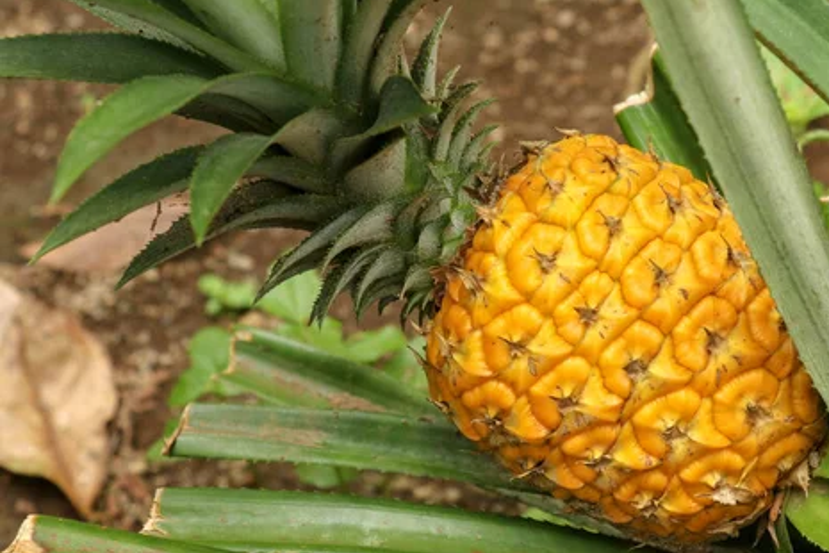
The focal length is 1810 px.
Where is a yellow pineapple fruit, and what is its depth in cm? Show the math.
Location: (624, 346)
Endpoints: (500, 193), (760, 511)
Size in pixels = √((760 - 500)² + (511 - 193)²) = 411 px
Physical size ≈ 14.5 cm
Distance from the camera = focal length · physical size / size in pixels = 1810 · 14.5 / 411 = 63.9 cm
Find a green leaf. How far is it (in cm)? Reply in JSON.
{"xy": [396, 537], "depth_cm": 69.4}
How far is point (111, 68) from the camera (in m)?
0.613
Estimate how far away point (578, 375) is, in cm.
63.2
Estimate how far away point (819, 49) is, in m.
0.661
